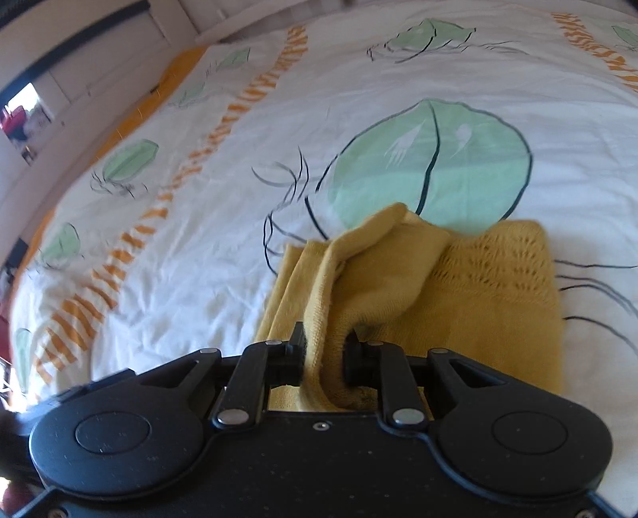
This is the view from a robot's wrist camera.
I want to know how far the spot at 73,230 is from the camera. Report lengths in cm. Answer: I'd say 43.9 cm.
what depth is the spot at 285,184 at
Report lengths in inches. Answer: It's 13.8 in away.
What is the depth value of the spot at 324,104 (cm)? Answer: Roughly 44.9 cm from the viewpoint.
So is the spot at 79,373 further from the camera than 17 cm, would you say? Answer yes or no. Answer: Yes.
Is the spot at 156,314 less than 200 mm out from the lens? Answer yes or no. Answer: No.
